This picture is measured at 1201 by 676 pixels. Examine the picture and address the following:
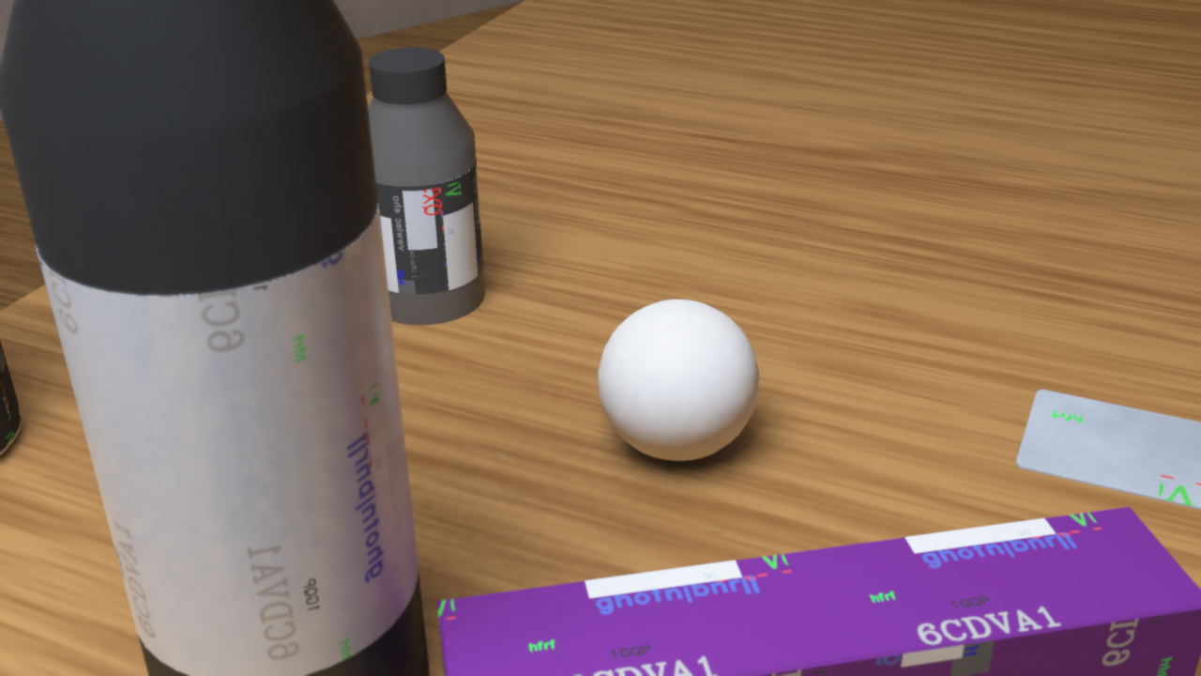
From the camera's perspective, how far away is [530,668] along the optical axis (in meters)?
0.333

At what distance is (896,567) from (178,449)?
19.4 cm

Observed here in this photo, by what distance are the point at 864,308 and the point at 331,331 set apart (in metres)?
0.323

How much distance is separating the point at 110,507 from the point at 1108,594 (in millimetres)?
259

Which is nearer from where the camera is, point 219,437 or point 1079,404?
point 219,437

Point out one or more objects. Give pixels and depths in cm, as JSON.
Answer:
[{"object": "bottle", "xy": [425, 189], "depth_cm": 52.4}]

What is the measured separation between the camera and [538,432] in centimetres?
48.7

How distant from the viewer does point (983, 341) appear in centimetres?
53.8

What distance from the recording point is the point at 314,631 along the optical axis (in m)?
0.323

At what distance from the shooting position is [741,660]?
335 millimetres

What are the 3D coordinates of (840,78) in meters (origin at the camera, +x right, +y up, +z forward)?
(0.147, 0.159, 0.807)

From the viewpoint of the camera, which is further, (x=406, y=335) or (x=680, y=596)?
(x=406, y=335)

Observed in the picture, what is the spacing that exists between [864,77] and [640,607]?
1.751 ft

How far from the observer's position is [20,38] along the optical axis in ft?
0.847

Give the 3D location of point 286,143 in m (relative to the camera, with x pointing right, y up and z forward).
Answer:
(-0.063, 0.039, 0.264)

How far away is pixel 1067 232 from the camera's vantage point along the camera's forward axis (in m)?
0.622

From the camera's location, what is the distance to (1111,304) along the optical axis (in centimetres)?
56.3

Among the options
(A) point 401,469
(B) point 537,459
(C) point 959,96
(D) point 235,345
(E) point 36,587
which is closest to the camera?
(D) point 235,345
